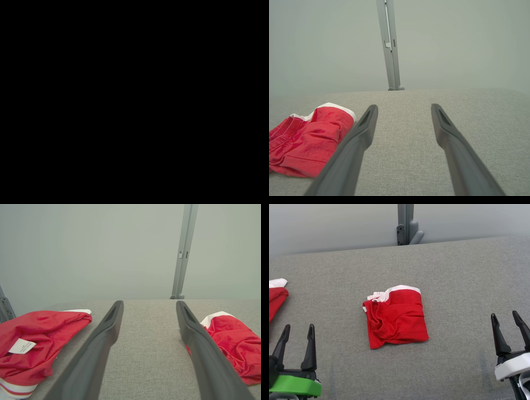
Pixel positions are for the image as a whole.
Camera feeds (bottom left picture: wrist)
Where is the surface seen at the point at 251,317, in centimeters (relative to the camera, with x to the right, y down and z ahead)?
(37.4, 4.9, 36.6)

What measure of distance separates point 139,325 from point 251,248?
32.15 inches

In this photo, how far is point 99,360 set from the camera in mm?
67

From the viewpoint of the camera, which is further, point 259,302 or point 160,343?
point 259,302

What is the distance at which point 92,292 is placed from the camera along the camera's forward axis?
78.1cm

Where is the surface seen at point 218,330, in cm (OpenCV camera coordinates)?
(19.1, 6.3, 27.2)

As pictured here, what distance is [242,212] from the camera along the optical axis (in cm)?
57.7

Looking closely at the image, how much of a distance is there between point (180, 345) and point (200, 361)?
0.795 feet

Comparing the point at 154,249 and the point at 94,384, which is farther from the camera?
the point at 154,249

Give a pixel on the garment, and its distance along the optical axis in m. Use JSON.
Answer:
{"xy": [239, 346], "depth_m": 0.226}

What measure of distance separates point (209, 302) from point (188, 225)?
411mm

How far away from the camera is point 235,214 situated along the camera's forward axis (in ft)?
1.913

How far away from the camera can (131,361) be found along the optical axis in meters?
0.257

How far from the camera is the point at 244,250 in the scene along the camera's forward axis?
2.176ft

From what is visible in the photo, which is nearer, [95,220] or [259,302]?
[259,302]

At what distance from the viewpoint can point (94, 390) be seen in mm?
64

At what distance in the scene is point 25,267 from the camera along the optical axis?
71.6 centimetres

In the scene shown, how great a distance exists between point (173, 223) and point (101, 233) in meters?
0.351
